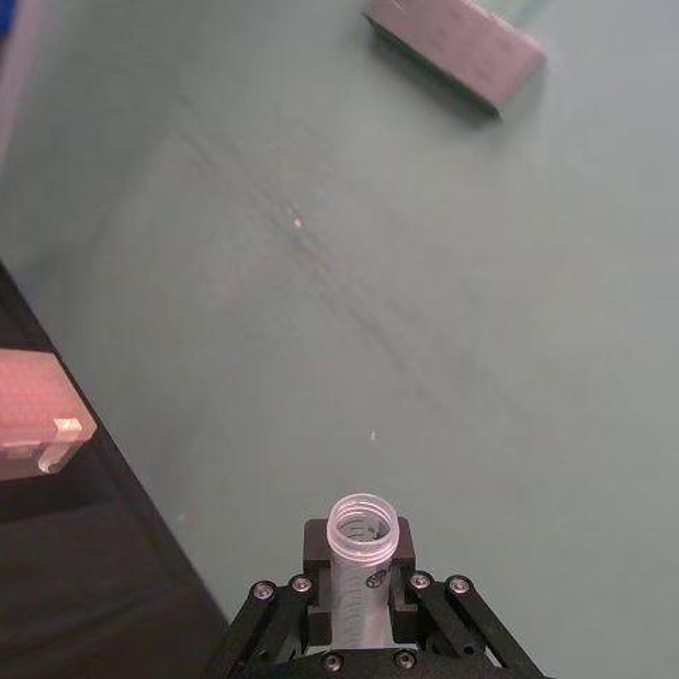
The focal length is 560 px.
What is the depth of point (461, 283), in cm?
73.7
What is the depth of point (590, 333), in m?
0.66
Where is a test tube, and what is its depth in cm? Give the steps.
Location: (364, 529)
Edges: (331, 571), (389, 571)
Span in pixels = 389 - 331 = 58 px
Physical span ≈ 1.5 cm
Depth = focal length × physical span / span in pixels = 560 × 1.5 / 58 = 14.5 cm
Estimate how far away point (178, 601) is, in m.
0.42
